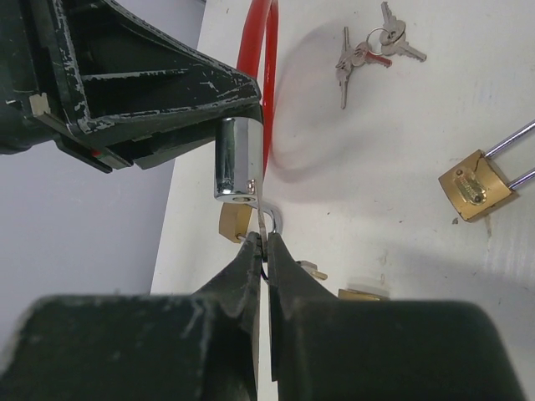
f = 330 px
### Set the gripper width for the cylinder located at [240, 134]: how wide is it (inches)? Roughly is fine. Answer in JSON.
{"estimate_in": 1}

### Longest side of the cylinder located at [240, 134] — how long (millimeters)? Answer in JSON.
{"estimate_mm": 43}

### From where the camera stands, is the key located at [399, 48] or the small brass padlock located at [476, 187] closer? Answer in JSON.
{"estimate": "small brass padlock"}

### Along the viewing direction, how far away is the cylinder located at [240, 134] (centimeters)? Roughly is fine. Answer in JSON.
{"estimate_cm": 16}

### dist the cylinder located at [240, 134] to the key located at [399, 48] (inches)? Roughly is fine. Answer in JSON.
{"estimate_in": 6}

